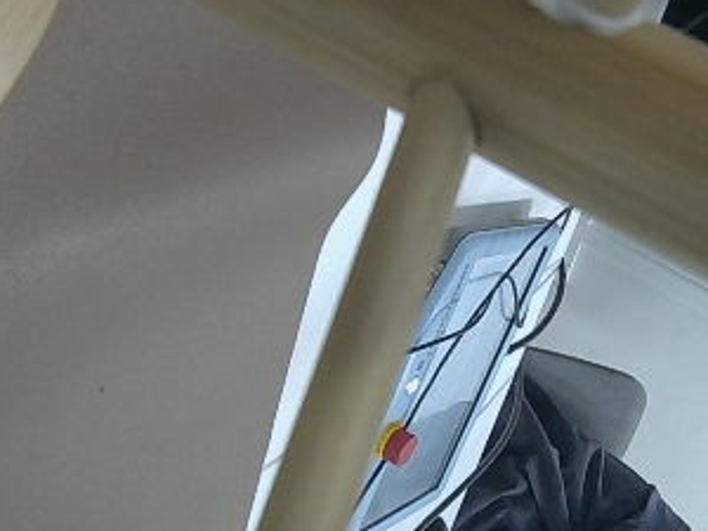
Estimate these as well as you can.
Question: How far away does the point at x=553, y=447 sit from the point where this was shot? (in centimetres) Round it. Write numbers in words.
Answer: One hundred fifty-three centimetres

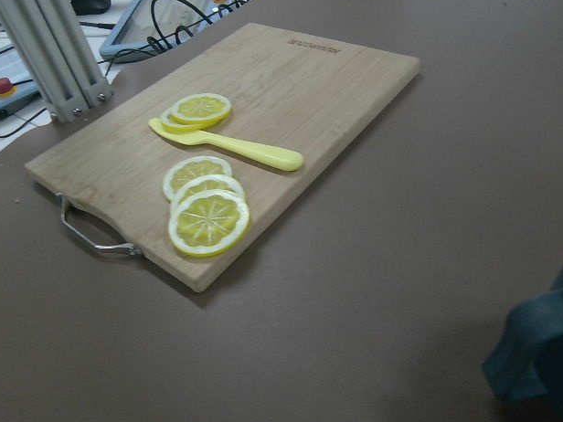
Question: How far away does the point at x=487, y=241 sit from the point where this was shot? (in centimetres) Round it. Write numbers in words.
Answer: Twenty-nine centimetres

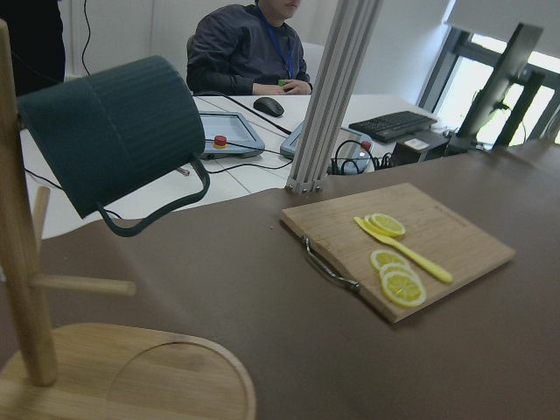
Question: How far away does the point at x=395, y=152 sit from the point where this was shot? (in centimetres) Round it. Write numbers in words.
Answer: One hundred eighteen centimetres

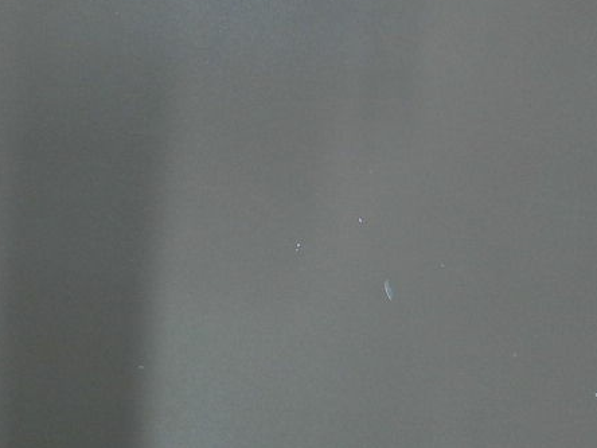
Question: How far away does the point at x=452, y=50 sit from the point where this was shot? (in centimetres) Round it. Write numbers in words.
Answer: Forty-three centimetres

